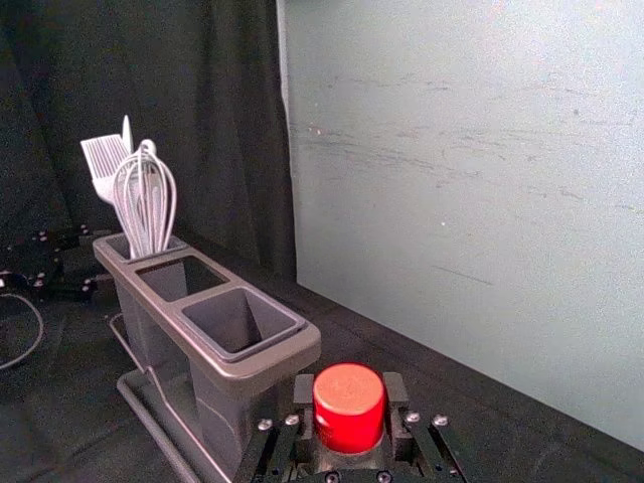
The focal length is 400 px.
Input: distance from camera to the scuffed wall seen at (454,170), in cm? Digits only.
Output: 68.6
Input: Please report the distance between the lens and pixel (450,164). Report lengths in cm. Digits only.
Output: 68.9
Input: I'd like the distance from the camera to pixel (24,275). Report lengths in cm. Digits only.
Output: 39.2
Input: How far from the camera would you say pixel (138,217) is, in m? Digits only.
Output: 0.307
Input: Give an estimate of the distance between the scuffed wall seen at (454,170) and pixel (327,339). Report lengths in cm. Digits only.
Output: 38.8
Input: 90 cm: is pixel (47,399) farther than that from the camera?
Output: no
